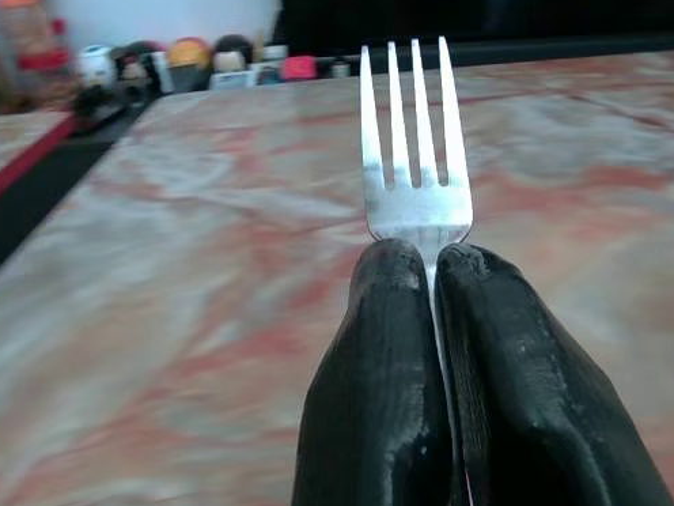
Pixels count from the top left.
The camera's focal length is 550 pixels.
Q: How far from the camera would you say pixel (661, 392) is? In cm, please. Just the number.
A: 22.0
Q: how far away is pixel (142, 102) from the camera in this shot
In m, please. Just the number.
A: 1.098
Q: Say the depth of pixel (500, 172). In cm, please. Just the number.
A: 40.4
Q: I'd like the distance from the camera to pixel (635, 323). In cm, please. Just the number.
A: 25.4
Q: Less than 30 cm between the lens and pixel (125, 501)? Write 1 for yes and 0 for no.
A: 1
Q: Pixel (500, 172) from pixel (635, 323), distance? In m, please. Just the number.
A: 0.178
